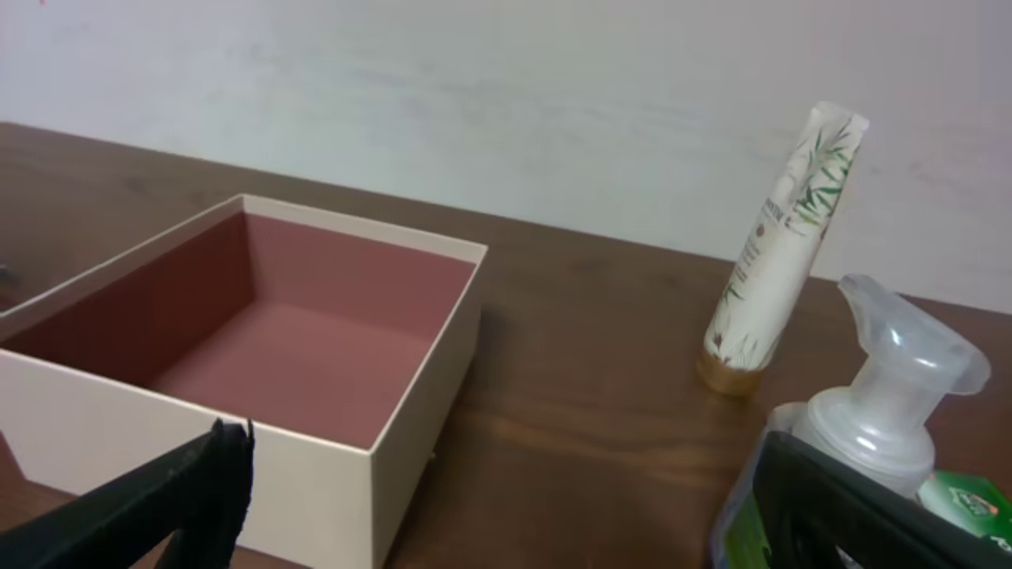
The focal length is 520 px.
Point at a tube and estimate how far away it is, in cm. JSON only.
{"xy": [761, 293], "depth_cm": 33.5}
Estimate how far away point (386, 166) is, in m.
0.614
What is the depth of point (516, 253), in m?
0.542
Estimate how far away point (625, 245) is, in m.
0.589
